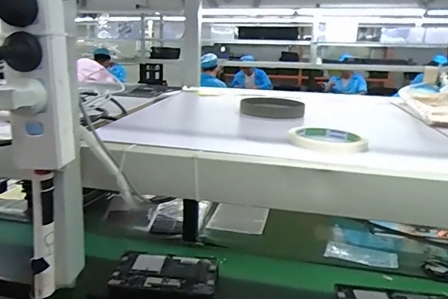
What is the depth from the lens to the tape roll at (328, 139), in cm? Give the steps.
Edge pixels: (288, 137), (367, 143)
Physical span parallel to the image plane ≈ 10.4 cm
Span in the image = √((367 - 288)² + (143 - 137)²) = 79 px
Focal length ≈ 390 px
Distance = focal length × physical span / span in the image = 390 × 10.4 / 79 = 51.3 cm
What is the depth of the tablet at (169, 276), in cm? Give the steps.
Edge pixels: (113, 271), (217, 280)
Physical span parallel to the image plane ≈ 26.4 cm
Span in the image = √((217 - 113)² + (280 - 271)²) = 104 px
Distance = focal length × physical span / span in the image = 390 × 26.4 / 104 = 99.0 cm
